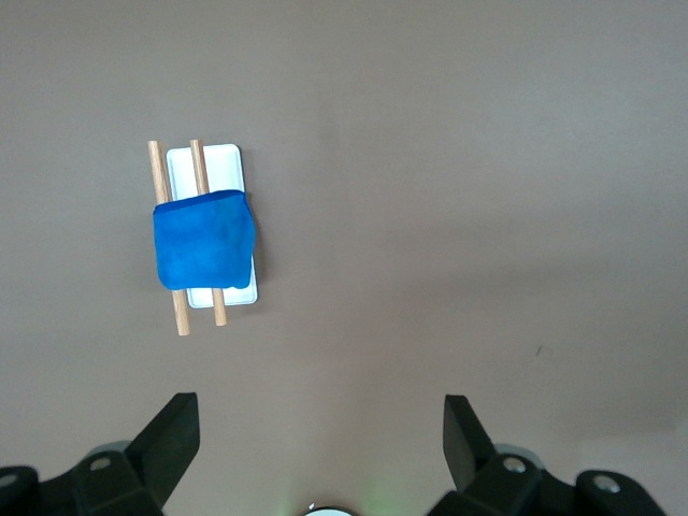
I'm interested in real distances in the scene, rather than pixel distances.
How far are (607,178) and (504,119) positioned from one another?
0.188 meters

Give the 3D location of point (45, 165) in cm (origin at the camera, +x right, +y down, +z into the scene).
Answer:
(-44.9, -14.5, 61.4)

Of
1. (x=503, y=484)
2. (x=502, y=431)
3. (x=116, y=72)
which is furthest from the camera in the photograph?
(x=502, y=431)

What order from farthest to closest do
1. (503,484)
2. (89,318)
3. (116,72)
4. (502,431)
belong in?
(502,431) → (89,318) → (116,72) → (503,484)

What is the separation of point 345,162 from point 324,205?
2.83 inches

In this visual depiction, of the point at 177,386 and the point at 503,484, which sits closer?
the point at 503,484

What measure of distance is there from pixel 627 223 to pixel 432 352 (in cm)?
36.8

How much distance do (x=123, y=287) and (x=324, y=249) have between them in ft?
1.055

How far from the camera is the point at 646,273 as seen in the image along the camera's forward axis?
2.182ft

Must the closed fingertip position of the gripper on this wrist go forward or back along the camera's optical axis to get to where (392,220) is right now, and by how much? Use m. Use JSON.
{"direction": "forward", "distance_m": 0.477}

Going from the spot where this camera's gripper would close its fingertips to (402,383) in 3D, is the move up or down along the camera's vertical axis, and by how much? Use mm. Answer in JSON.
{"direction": "down", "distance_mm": 137}

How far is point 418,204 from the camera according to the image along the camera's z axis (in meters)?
0.637

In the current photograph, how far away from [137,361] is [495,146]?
0.657 m

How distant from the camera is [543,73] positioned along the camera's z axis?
0.608 m

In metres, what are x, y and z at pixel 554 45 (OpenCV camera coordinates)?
(0.301, -0.316, 0.601)

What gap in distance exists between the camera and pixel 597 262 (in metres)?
0.660

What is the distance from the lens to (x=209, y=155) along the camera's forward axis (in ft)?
2.003

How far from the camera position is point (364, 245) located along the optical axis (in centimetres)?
64.7

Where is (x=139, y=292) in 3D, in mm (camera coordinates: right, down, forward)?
(-327, 48, 652)

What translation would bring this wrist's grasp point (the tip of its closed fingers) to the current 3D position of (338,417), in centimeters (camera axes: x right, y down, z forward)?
(-0.5, 19.7, 53.3)

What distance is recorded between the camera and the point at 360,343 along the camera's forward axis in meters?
0.675

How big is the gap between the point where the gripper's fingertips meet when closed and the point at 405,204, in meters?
0.506

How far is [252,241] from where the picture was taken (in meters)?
0.600

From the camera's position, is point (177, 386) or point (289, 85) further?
point (177, 386)

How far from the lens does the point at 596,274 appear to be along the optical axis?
0.664 metres

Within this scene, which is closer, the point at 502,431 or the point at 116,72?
the point at 116,72

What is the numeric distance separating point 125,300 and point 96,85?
32.1 cm
